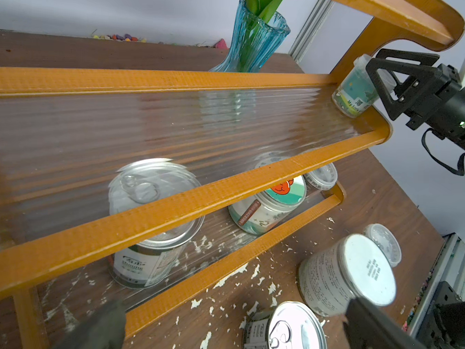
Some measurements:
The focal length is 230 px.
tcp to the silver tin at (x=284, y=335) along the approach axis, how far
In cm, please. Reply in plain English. Moving straight along its axis, the tool tip reaches the level of the silver tin at (x=284, y=335) after 9cm.
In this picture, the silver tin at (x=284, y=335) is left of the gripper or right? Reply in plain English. Aligning the TCP with the silver tin at (x=284, y=335) requires a shift to the right.
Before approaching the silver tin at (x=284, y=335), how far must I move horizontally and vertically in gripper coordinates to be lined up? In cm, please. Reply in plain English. To line the gripper up with the silver tin at (x=284, y=335) in its own frame, it should move 5cm to the right and 16cm down.
